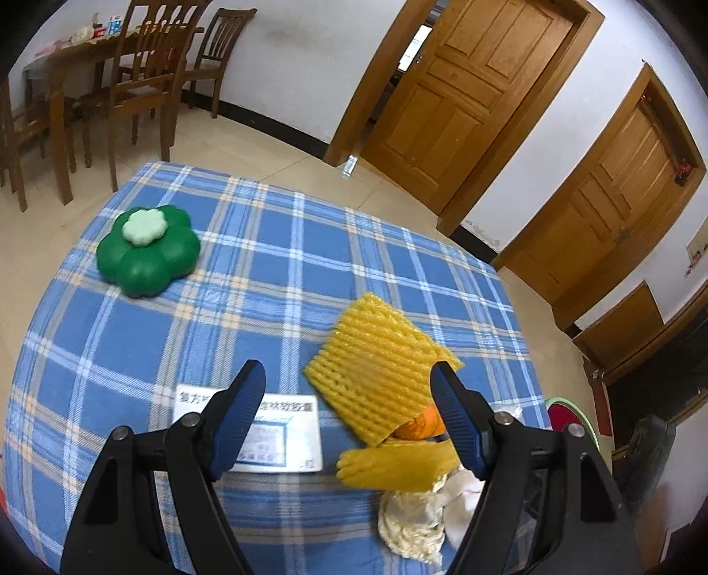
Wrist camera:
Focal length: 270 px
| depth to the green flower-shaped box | 160 millimeters |
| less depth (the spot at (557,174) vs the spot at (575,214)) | the spot at (557,174) |
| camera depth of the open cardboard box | open cardboard box not visible |
